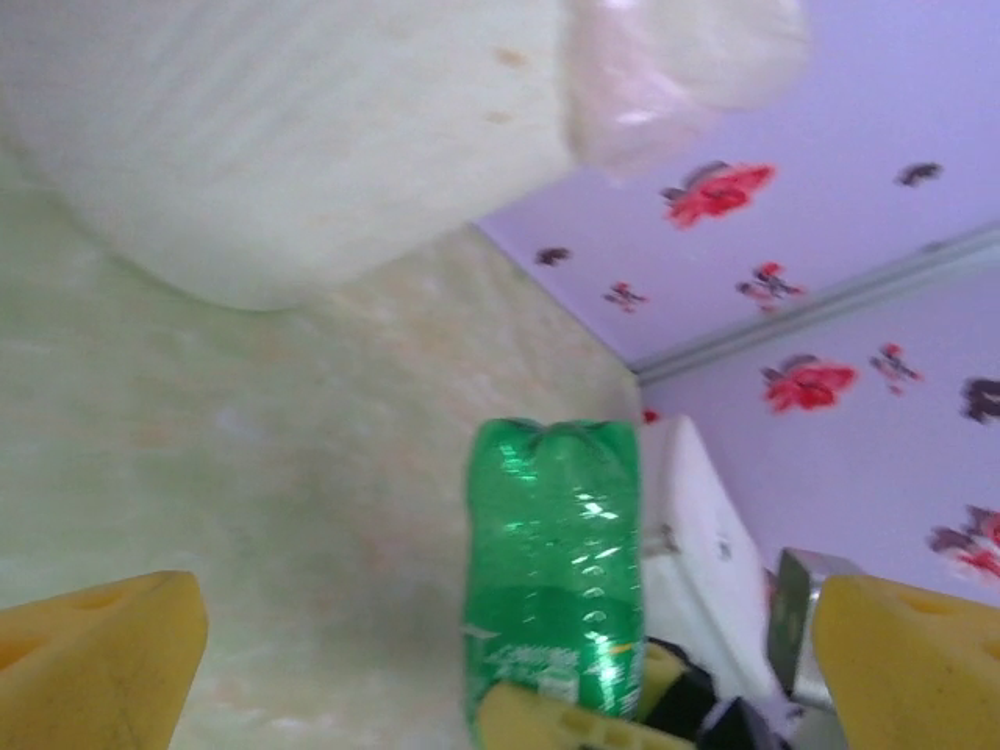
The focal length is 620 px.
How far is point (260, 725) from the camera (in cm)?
27.5
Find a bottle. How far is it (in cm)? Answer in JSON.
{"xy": [553, 594], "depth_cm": 19.1}
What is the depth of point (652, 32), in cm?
19.3
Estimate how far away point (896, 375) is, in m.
0.776
